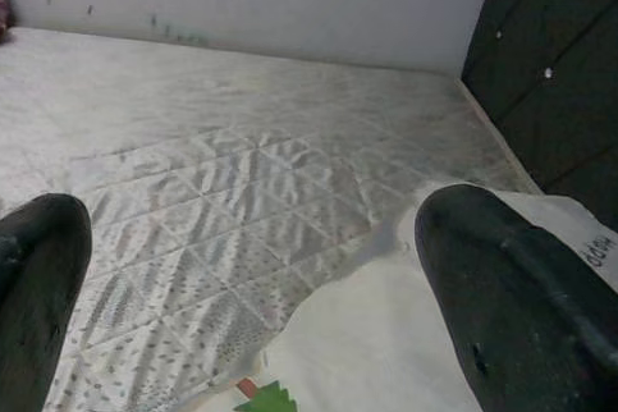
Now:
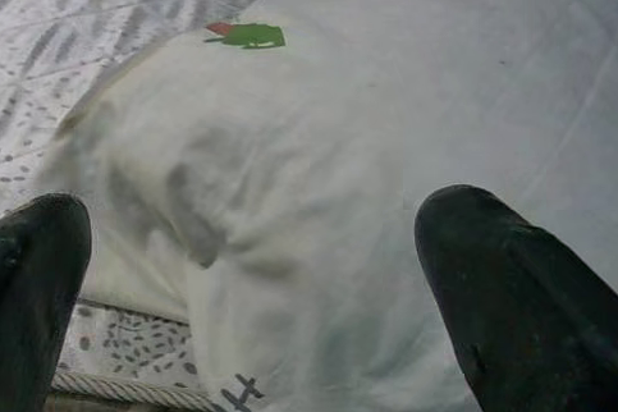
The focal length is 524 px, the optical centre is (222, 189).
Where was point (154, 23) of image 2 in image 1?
[198, 272]
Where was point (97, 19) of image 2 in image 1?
[150, 268]
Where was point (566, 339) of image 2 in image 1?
on the gripper
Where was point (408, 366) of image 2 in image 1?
out of view
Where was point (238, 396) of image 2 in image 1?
out of view
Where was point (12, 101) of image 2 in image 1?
[73, 378]
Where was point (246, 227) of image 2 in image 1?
out of view
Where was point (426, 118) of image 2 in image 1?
out of view
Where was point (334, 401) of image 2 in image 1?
out of view
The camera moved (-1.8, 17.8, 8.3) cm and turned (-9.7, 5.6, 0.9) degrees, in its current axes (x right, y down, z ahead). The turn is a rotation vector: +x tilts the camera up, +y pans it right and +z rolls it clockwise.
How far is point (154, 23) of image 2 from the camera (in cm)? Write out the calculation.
In image 1: (198, 272)
Lens distortion: small
With the camera's turn undone = (198, 272) rotated by (9.7, -5.6, -0.9) degrees = (147, 184)
Parallax in y = 184 − 23 = 161 px
Pixels from centre = 184 − 189 = -5 px
Depth = (focal length × move down − pixels from centre × move ahead) ÷ parallax = (524 × 17.8 − (-5) × 8.3) ÷ 161 = (9327.2 − (-41.5)) ÷ 161 = 9368.7 ÷ 161 = 58.2 cm
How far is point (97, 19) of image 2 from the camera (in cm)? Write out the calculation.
In image 1: (150, 268)
Lens distortion: small
With the camera's turn undone = (150, 268) rotated by (9.7, -5.6, -0.9) degrees = (99, 181)
Parallax in y = 181 − 19 = 162 px
Pixels from centre = 181 − 189 = -8 px
Depth = (focal length × move down − pixels from centre × move ahead) ÷ parallax = (524 × 17.8 − (-8) × 8.3) ÷ 162 = (9327.2 − (-66.4)) ÷ 162 = 9393.6 ÷ 162 = 58.0 cm
